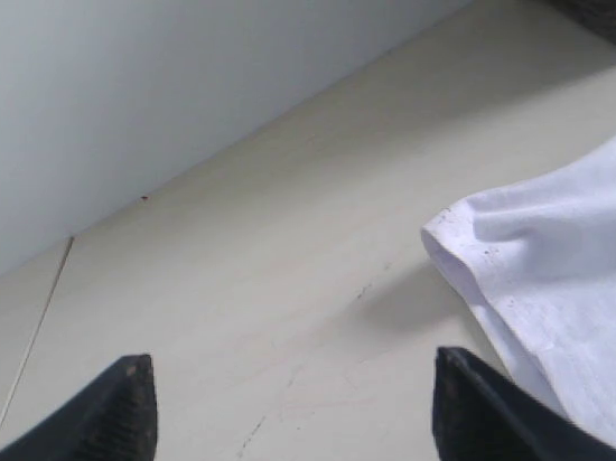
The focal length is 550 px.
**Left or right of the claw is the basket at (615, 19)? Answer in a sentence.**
To grasp the basket at (615, 19), the jaws have to slide right.

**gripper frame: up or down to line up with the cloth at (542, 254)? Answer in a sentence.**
In the gripper frame, pointing straight at the cloth at (542, 254) requires the gripper to move down.

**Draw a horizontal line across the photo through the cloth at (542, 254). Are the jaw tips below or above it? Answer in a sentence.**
In the photo, the jaw tips are below the cloth at (542, 254).

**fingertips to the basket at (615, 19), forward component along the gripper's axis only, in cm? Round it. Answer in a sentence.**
The remaining forward travel before the fingers are even with the basket at (615, 19) is 35 cm.

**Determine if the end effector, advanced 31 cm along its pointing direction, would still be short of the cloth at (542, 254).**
No.

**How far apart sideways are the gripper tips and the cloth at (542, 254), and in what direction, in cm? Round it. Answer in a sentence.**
Relative to the jaws, the side-to-side position of the cloth at (542, 254) is 15 cm right.

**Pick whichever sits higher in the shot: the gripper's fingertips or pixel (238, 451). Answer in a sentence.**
The gripper's fingertips are higher in the shot.

